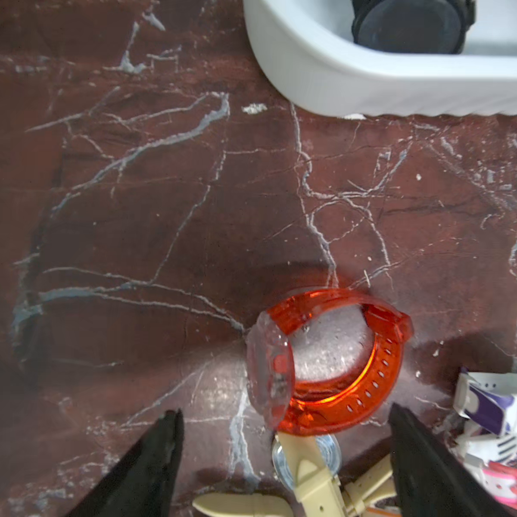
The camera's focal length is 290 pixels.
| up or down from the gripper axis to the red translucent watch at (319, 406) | down |
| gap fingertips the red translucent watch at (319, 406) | 6.0 centimetres |
